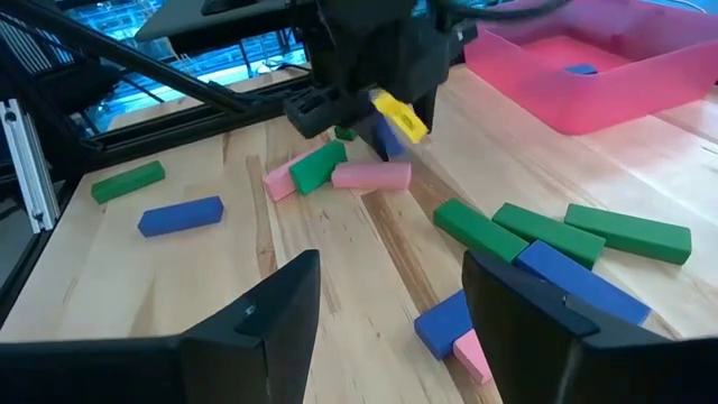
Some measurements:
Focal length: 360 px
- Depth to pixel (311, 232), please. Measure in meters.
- 0.320 m
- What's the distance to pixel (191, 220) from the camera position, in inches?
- 13.6 in
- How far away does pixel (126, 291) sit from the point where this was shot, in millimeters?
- 302 mm
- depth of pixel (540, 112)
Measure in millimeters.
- 392 mm
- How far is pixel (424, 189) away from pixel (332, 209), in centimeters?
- 8.7 cm
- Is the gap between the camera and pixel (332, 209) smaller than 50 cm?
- Yes
